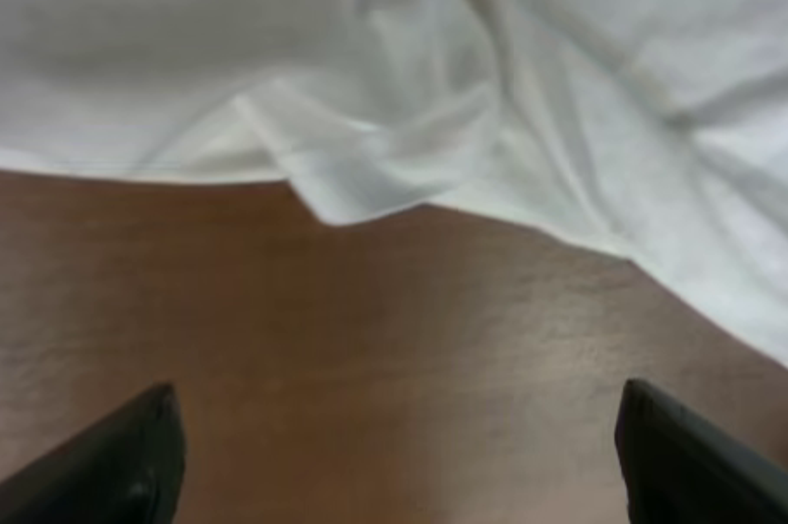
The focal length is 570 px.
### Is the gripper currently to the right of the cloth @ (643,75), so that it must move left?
No

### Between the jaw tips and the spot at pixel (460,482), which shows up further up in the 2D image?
The jaw tips

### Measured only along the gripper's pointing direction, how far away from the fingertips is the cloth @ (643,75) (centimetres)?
Approx. 10.2 centimetres

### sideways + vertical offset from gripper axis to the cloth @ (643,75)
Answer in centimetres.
Right by 7.4 centimetres, up by 3.4 centimetres

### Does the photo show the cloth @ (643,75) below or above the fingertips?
Above

